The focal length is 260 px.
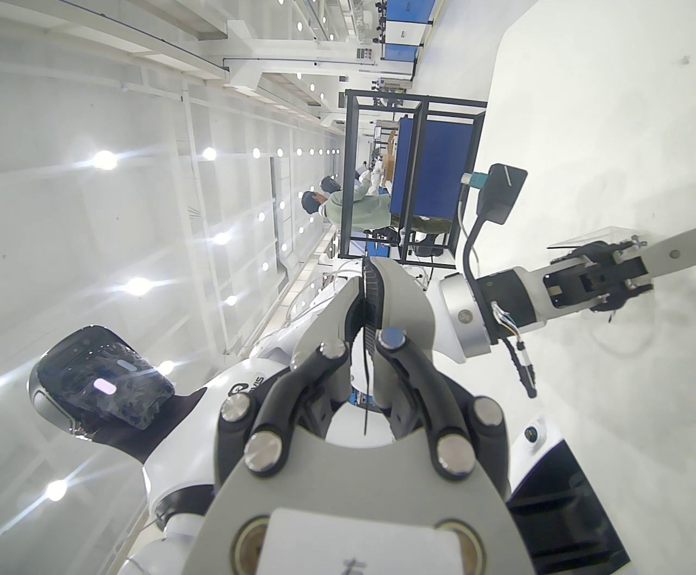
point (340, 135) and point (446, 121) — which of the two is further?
point (340, 135)

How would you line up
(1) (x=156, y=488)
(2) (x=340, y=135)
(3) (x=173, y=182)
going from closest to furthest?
1. (1) (x=156, y=488)
2. (3) (x=173, y=182)
3. (2) (x=340, y=135)

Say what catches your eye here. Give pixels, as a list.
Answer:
- thin black zip tie (368, 381)

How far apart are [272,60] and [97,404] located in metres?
5.81

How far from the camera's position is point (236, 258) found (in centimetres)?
503.8

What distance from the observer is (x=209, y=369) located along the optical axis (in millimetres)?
4466

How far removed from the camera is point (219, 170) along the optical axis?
4.42 meters

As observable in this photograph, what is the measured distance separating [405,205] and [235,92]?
4.96 meters

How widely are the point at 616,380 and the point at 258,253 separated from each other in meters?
5.97

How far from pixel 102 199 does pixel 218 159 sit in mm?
2070

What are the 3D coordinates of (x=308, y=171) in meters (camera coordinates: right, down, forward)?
(-1.194, -2.759, 6.788)

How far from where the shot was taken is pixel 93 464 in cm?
267.6

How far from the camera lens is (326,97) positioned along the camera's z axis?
20.657 ft

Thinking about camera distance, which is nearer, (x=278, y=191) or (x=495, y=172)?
(x=495, y=172)

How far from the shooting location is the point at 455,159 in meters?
1.70

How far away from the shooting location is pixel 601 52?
11.20 inches

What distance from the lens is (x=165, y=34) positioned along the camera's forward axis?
3.16 metres

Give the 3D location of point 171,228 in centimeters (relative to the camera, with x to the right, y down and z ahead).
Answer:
(-264.5, -69.1, 362.7)
